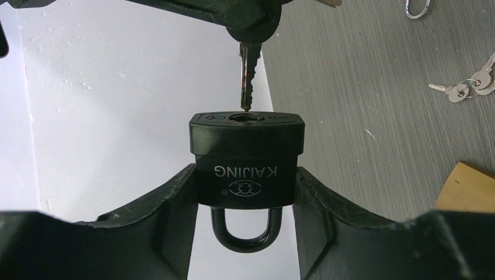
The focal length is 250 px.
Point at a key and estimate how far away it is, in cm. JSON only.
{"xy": [250, 49], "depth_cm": 12.2}
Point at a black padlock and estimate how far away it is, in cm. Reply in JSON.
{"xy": [246, 144], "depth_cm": 11.8}
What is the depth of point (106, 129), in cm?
60.9
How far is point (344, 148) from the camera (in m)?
0.456
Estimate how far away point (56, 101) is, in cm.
58.7
